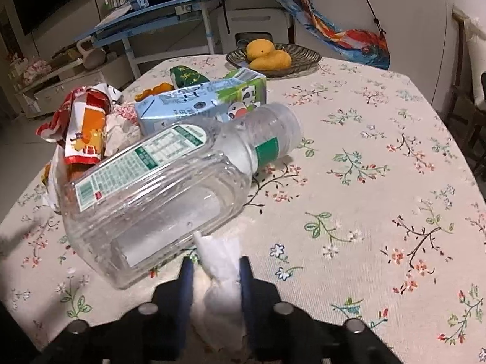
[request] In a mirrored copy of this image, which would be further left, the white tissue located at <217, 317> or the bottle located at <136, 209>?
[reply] the white tissue
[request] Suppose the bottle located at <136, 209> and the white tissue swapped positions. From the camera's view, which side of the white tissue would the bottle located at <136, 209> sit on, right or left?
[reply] right
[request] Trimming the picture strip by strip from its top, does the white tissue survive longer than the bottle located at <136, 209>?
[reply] yes
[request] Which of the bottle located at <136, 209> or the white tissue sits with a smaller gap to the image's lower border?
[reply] the white tissue
